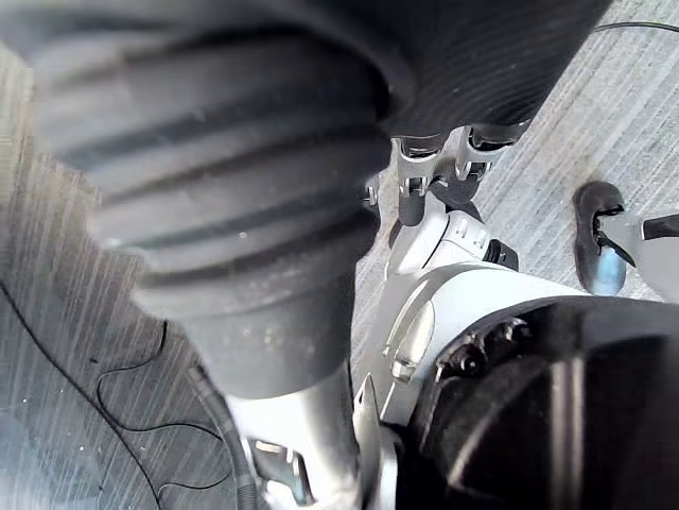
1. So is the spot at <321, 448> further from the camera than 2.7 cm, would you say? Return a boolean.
True
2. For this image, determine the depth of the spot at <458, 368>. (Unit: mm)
About 87 mm.
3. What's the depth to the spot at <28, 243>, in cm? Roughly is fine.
About 80 cm.
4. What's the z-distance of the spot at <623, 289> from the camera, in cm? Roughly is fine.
About 58 cm.
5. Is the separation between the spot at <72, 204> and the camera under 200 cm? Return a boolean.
True
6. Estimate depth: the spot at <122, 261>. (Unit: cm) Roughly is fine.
About 76 cm.
